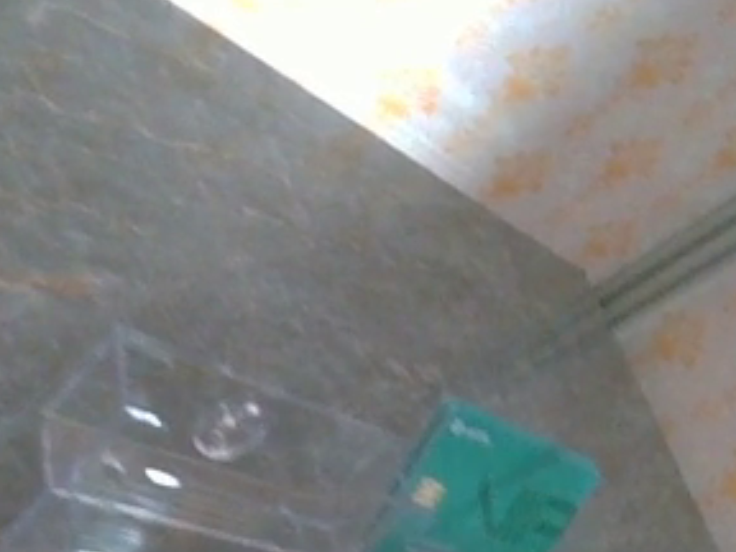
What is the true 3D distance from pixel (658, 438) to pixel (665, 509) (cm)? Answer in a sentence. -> The distance separating pixel (658, 438) and pixel (665, 509) is roughly 9.0 cm.
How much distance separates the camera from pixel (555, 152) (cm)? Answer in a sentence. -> From the viewpoint of this photo, pixel (555, 152) is 80.5 cm away.
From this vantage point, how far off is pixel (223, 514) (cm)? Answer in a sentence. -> Measured from the camera, pixel (223, 514) is 25.4 cm away.
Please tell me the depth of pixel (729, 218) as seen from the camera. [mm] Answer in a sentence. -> Measured from the camera, pixel (729, 218) is 907 mm away.
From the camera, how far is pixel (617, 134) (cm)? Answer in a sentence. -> Relative to the camera, pixel (617, 134) sits at a depth of 81.0 cm.
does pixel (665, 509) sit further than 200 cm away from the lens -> No.
